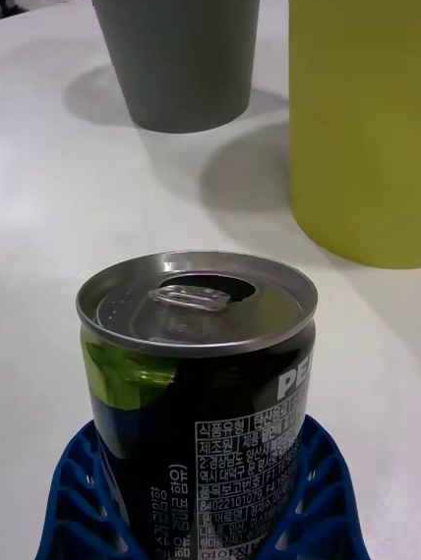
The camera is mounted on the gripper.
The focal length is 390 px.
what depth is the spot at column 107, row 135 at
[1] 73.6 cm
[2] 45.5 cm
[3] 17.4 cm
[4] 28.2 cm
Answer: 2
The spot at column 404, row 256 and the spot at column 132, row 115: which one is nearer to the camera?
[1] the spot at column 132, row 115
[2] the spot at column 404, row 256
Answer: 2
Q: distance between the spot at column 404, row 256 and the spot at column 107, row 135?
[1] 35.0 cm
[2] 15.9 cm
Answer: 1
